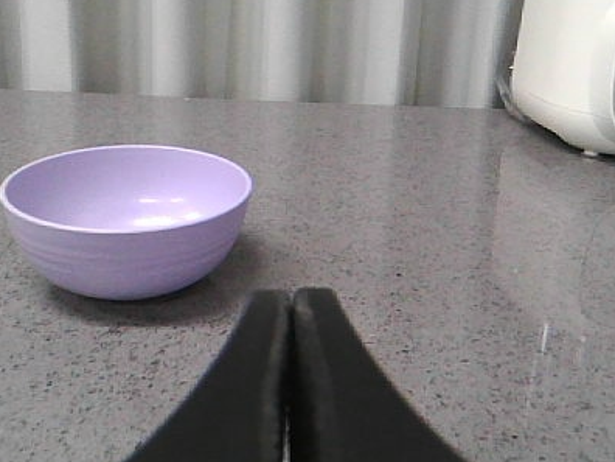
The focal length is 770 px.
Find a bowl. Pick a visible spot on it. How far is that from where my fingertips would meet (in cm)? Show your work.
Where the fingertips would meet: at (296, 345), depth ≈ 12.0 cm
Bowl: at (128, 217), depth ≈ 47.8 cm
Forward = object depth − fingertip depth = 47.8 − 12.0 = 35.8 cm
Right of the fingertips ≈ -10.4 cm
Down from the fingertips ≈ 1.0 cm
Distance = √(forward² + right² + down²) = √(35.8² + (-10.4)² + 1.0²) = 37.3 cm
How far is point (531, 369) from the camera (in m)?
0.376
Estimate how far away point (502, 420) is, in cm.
33.7
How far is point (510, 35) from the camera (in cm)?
86.5
